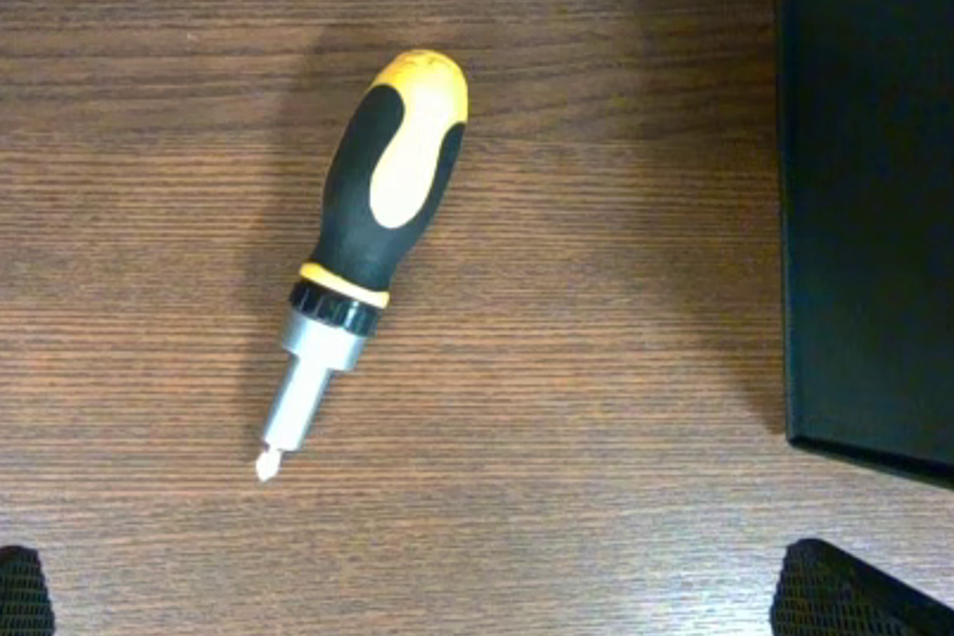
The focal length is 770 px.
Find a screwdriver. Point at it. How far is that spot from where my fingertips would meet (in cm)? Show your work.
Where the fingertips would meet: at (410, 585), depth: about 9.5 cm
Screwdriver: at (402, 141), depth: about 19.0 cm
Forward = object depth - fingertip depth = 19.0 - 9.5 = 9.5 cm
Right of the fingertips: about -0.3 cm
Down from the fingertips: about -7.6 cm
Total distance = sqrt(forward^2 + right^2 + down^2) = sqrt(9.5^2 + (-0.3)^2 + (-7.6)^2) = 12.2 cm
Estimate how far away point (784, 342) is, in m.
0.23
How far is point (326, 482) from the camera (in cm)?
21.6
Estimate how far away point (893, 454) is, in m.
0.19
